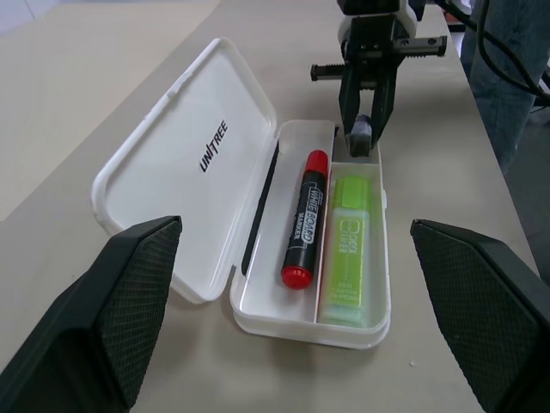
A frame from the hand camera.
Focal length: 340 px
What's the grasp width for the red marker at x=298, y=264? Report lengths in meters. 0.017m
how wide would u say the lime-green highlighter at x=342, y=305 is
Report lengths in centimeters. 2.5cm
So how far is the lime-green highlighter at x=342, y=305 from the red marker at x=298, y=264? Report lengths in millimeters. 34mm
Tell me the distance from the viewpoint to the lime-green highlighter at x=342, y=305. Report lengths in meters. 0.182m
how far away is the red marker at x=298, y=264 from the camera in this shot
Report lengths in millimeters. 198mm
